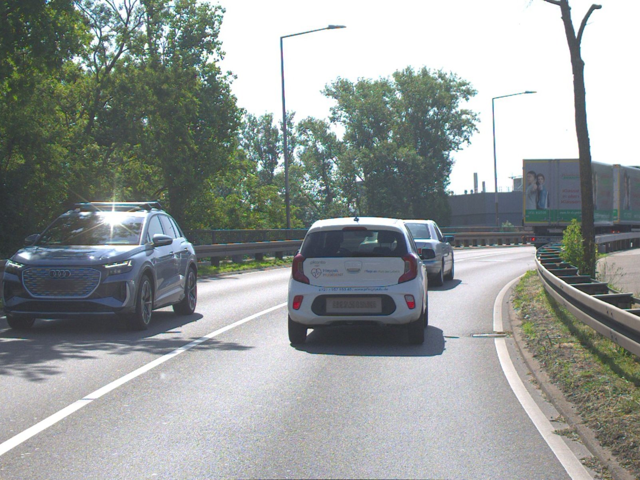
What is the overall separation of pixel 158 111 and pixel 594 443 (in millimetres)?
29356

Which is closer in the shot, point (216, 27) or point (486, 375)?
point (486, 375)

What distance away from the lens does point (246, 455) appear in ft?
28.7

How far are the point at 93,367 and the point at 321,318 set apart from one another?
2.80 meters

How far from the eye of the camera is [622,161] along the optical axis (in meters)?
59.7

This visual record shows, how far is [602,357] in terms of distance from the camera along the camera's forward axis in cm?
1281

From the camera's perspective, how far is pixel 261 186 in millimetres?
52831

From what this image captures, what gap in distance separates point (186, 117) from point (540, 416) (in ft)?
94.3

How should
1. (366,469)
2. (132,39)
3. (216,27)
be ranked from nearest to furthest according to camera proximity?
1. (366,469)
2. (132,39)
3. (216,27)

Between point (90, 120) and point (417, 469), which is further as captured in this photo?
point (90, 120)

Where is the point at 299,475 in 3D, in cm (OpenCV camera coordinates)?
(-12, 137, 802)

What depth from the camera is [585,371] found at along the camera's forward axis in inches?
473

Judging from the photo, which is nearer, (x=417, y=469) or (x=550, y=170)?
(x=417, y=469)

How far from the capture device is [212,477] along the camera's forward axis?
26.5 feet

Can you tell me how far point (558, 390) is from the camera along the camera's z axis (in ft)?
37.6

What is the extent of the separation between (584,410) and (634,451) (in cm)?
207

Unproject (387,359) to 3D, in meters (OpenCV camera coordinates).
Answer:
(0.71, 1.26, 14.57)

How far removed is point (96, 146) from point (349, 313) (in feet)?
83.0

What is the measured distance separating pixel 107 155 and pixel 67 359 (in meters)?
26.7

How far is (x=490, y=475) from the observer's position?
8.10 metres

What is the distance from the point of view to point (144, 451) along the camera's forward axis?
8926mm

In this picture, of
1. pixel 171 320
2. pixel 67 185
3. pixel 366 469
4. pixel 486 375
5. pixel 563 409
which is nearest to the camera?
pixel 366 469

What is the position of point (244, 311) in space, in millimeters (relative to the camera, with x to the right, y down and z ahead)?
(-1156, 1091, 21018)
